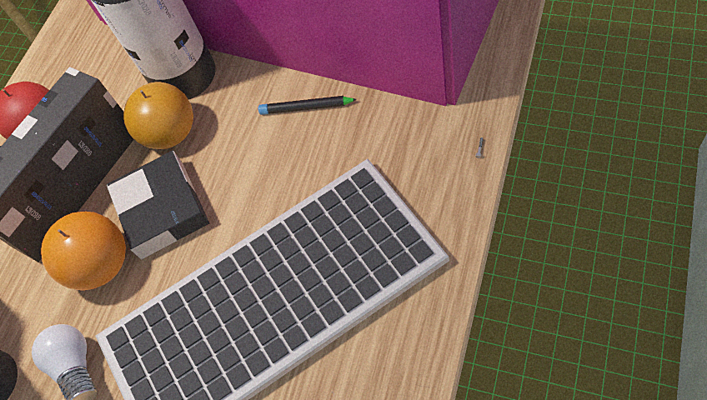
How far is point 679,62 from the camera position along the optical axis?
1.565 meters

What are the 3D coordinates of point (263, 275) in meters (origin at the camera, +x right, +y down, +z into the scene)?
(-0.082, 0.069, 0.614)

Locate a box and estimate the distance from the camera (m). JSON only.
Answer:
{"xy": [157, 205], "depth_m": 0.655}

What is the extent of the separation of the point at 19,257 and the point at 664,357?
1.114 metres

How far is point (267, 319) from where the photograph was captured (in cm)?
59.3

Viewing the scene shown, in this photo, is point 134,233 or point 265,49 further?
point 265,49

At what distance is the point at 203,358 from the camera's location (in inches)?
22.93

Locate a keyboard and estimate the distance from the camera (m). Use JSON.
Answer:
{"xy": [274, 296], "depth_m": 0.599}

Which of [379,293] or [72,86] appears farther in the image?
[72,86]

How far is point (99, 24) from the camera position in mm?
825

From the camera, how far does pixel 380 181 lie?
2.103 feet

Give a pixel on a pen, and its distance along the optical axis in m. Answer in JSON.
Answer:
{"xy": [304, 104], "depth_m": 0.703}

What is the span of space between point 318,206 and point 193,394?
199 mm

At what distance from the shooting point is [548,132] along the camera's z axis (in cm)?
153.2

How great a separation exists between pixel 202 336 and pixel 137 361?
0.060 metres

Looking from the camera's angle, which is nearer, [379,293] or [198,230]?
[379,293]

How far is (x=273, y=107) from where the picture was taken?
70.8 cm

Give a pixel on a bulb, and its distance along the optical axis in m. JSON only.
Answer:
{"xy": [64, 361], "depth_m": 0.580}

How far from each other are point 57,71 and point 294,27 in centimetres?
31.9

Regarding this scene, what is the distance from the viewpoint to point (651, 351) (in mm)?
1274

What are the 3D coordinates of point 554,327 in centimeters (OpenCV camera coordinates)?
(39.3, 25.1, 132.4)
